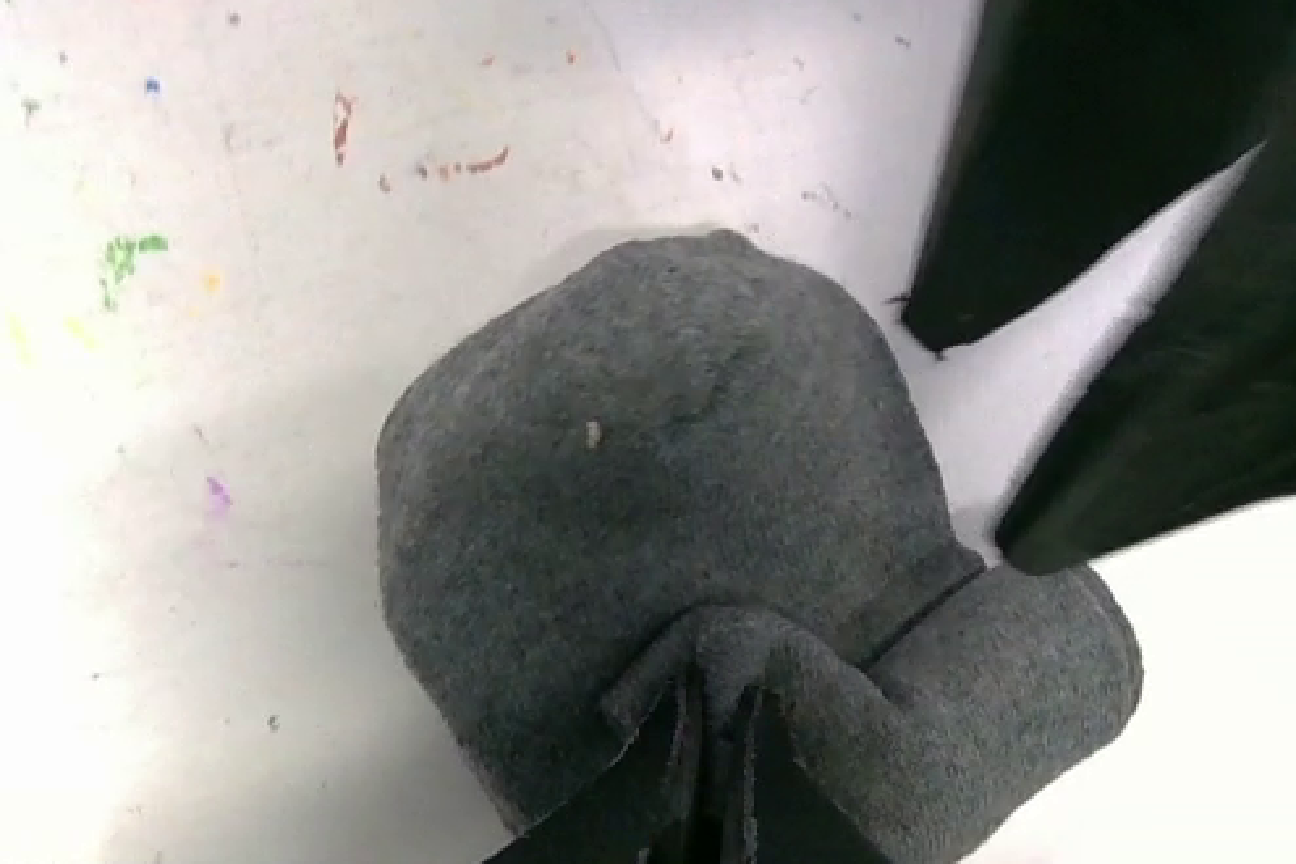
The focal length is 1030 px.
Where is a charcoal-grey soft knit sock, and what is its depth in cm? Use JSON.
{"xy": [666, 467], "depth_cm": 13.8}
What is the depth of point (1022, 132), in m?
0.12
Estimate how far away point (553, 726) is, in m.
0.14
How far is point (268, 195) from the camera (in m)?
0.13
